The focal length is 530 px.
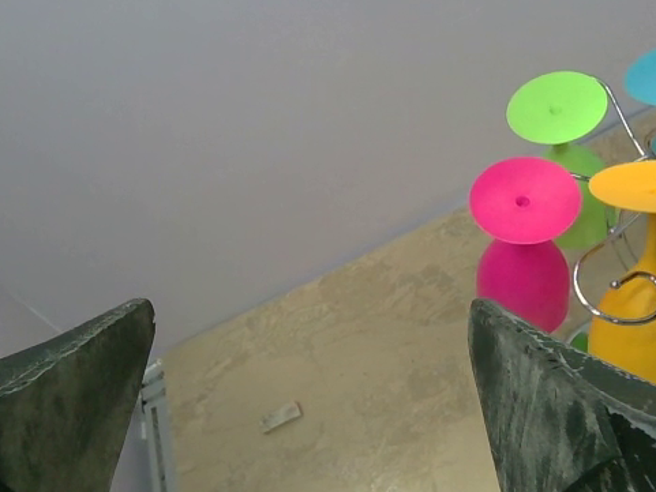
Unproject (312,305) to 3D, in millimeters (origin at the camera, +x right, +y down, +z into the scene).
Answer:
(-22, 89, 803)

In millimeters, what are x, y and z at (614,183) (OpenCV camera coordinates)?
(177, -39, 320)

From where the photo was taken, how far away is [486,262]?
17.83 inches

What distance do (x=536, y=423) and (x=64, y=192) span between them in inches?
24.71

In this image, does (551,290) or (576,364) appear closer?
(576,364)

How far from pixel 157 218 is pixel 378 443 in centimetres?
39.1

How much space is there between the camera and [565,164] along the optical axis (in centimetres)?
44.9

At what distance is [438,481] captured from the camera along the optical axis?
0.597 meters

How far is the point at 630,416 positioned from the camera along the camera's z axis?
0.071 meters

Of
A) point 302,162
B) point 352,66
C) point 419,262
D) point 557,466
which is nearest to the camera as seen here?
point 557,466

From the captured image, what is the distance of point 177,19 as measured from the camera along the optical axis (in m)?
0.536

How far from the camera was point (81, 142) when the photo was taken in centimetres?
58.4

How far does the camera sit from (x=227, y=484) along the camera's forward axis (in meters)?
0.676

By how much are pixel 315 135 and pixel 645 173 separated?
0.427 metres

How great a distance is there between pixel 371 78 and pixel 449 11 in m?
0.122

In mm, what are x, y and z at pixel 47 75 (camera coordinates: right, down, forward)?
(-284, -172, 530)

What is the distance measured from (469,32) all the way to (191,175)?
392mm

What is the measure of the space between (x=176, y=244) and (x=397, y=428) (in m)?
0.370

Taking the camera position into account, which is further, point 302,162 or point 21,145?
point 302,162

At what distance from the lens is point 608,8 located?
0.695 m

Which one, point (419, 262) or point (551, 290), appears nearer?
point (551, 290)

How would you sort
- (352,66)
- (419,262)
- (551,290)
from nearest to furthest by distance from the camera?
(551,290) → (352,66) → (419,262)

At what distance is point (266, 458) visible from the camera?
0.679m
